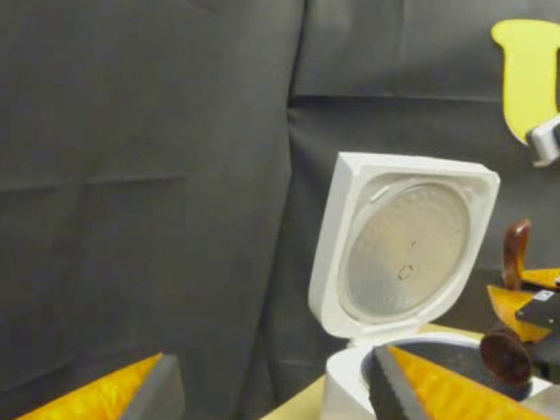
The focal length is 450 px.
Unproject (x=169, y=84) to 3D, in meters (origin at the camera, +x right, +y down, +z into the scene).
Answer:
(-0.220, -0.279, 0.813)

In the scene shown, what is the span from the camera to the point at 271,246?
1202 millimetres

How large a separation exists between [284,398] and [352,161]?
41.58 inches

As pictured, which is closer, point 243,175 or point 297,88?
point 243,175

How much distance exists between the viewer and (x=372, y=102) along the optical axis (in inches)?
42.83

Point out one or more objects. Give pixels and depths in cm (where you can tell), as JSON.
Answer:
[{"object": "white rice cooker", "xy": [356, 416], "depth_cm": 48.3}, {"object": "spoon", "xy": [505, 356]}]

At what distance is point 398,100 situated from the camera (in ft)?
3.446

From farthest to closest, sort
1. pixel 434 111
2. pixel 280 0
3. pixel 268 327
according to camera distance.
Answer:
pixel 268 327 > pixel 280 0 > pixel 434 111

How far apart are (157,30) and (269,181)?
0.550 m

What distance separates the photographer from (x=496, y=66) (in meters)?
0.910

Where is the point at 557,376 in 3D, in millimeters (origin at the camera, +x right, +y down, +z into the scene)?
(181, 130, 228)

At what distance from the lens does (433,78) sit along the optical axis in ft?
3.280

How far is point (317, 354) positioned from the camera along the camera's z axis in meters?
1.183

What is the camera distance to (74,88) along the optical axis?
0.626 meters

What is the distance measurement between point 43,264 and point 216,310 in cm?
49.8

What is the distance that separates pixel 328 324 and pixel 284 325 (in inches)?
26.70

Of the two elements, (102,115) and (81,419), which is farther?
(102,115)

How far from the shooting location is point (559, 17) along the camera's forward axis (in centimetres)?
80.8
